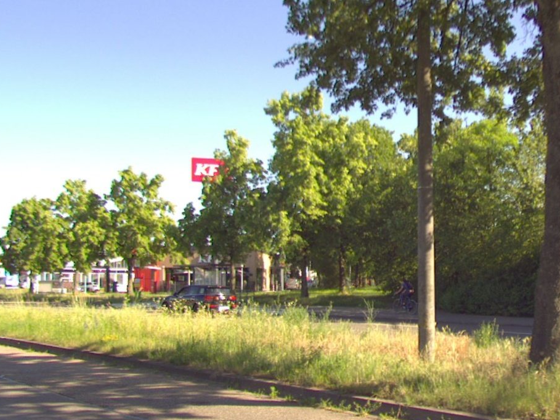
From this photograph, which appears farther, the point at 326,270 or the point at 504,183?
the point at 326,270

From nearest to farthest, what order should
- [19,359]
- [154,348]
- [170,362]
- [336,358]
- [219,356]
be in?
[336,358]
[219,356]
[170,362]
[154,348]
[19,359]

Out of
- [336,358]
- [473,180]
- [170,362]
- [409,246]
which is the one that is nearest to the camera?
[336,358]

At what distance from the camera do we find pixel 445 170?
28646 mm

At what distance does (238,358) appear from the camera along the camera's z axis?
30.9ft

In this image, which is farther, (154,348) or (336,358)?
(154,348)

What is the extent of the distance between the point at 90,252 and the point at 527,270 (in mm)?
42288

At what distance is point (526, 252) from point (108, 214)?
4358 centimetres

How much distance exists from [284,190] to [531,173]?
769 inches

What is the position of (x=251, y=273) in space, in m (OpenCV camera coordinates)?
(-3.35, 7.77, 77.83)

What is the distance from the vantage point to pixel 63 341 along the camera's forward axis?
45.2ft

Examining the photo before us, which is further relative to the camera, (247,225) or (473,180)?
(247,225)

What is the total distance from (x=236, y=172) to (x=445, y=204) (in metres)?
20.1

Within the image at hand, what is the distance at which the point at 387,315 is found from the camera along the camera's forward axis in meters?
28.7

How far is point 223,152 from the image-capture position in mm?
46334

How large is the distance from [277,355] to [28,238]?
71297 millimetres

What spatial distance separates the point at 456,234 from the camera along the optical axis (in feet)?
91.8

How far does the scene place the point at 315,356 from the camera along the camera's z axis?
8.98m

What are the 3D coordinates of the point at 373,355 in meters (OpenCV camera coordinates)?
(1.32, 2.00, 8.54)

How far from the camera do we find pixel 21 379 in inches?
389

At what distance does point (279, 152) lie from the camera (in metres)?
41.5

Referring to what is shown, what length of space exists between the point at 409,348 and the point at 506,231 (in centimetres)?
1665

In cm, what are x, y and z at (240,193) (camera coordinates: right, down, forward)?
(-276, -113, 4675)
